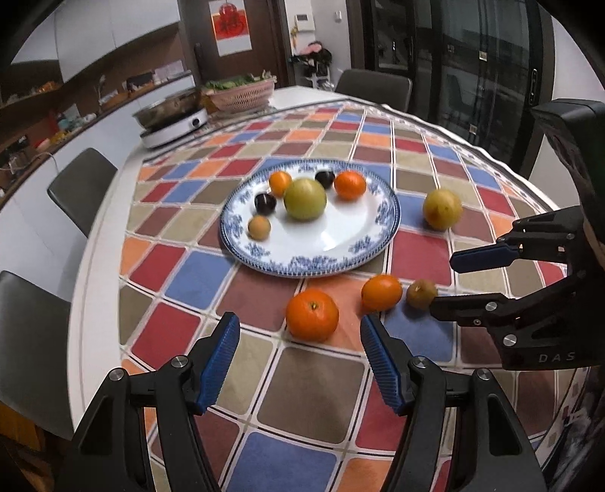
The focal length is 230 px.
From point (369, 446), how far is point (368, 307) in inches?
4.42

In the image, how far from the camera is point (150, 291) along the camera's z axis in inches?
8.98

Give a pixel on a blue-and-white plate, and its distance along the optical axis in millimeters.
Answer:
(333, 242), 240 millimeters

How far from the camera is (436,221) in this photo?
22.2 centimetres

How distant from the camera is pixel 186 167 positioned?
432 millimetres

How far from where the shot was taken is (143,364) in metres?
0.172

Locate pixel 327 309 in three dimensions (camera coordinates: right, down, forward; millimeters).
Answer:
(20, 38, 165)

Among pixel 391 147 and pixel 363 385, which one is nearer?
pixel 363 385

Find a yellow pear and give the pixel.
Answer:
[441, 209]

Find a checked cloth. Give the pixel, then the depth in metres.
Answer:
[310, 394], 0.152 metres

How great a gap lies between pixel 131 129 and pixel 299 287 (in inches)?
76.01

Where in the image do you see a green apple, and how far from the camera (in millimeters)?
(304, 200), 243 millimeters

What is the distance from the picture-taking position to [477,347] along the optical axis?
15.0 centimetres

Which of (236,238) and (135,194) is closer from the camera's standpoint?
(236,238)

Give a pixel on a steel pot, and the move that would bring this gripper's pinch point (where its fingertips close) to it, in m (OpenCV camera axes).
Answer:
(168, 109), offset (-0.397, -0.479, 0.383)

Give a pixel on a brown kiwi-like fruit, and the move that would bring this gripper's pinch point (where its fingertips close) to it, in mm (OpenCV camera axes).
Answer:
(422, 293), offset (100, -5, 39)

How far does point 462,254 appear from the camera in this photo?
148 millimetres

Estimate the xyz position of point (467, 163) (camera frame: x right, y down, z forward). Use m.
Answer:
(0.336, -0.188, 0.349)

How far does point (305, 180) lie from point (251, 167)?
0.574 ft

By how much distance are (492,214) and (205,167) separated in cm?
51.1

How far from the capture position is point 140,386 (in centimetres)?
6.2

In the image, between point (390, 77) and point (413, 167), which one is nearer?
point (413, 167)

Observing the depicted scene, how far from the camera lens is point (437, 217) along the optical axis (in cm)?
21.8
